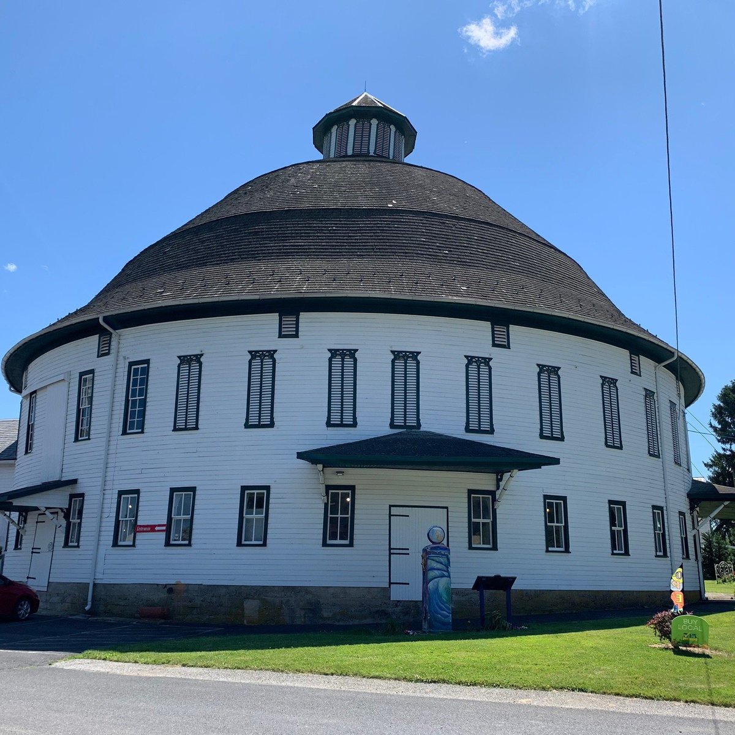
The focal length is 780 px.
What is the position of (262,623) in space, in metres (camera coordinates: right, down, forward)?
(-2.50, 6.09, 18.47)

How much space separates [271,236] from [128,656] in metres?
13.6

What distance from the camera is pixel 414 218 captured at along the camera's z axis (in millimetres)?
23406

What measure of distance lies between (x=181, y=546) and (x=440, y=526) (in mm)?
6557

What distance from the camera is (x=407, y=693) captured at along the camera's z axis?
931 cm

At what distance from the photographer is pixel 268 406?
1988 cm

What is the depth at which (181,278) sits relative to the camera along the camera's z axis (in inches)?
874

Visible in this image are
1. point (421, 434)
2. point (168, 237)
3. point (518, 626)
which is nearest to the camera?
point (518, 626)

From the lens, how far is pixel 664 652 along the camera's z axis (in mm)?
12016

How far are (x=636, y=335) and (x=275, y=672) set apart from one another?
51.9 ft

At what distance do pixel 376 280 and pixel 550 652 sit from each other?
36.5 feet

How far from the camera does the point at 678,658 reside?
11430 millimetres

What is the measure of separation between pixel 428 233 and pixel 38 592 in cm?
1536

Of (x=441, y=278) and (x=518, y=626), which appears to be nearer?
(x=518, y=626)

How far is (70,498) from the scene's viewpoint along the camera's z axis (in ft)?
72.2

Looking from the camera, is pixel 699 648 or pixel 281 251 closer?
pixel 699 648

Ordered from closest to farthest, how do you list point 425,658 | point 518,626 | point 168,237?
1. point 425,658
2. point 518,626
3. point 168,237

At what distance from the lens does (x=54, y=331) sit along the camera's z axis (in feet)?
76.0

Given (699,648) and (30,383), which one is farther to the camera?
(30,383)

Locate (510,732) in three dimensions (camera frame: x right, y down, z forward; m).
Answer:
(1.39, 3.55, 7.55)

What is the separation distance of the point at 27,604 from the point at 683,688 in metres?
16.0

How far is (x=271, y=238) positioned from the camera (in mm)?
22750

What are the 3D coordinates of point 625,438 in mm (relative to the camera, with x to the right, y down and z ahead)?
(7523, 2079, 22594)
